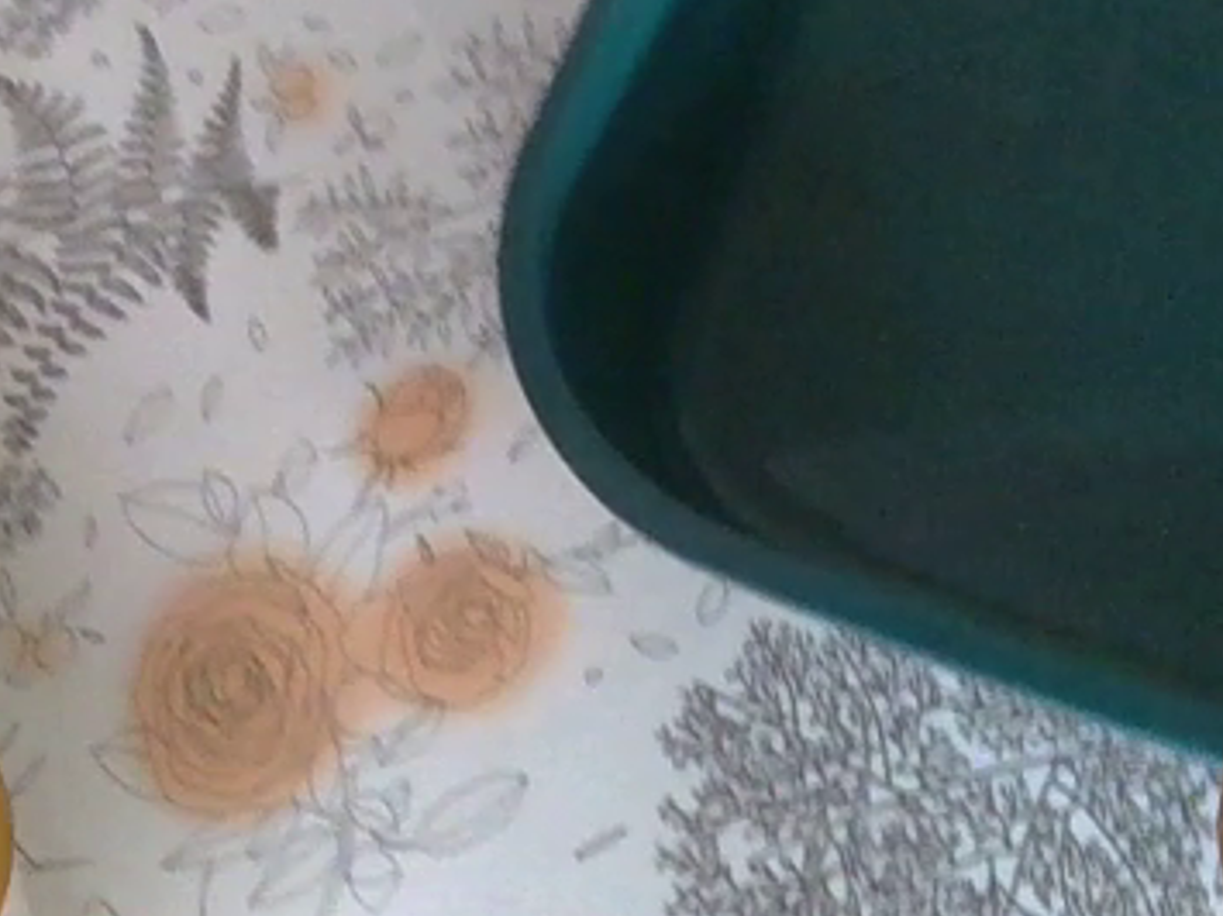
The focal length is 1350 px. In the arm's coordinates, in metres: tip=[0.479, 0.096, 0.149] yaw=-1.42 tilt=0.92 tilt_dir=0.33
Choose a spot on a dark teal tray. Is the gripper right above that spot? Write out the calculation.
Dark teal tray: pixel (1097, 222)
Where the gripper would land: (799, 867)
Gap right in the image ≈ 0.061 m
Gap up in the image ≈ 0.101 m
Image right, in the arm's axes = (cos(yaw), sin(yaw)) = (cos(-1.42), sin(-1.42)) = (0.150, -0.989)
Image up, in the arm's axes = (-sin(yaw), cos(yaw)) = (0.989, 0.150)
Move = gap right × image right + gap up × image up = 0.061 × (0.150, -0.989) + 0.101 × (0.989, 0.150) = (0.109, -0.045) m
New position = tip + move = (0.479, 0.096) + (0.109, -0.045) = (0.588, 0.051) m
Length of the move = √(0.109² + (-0.045)²) = 0.118 m
Lined up (within 0.02 m)? 0.118 ≥ 0.02, so no
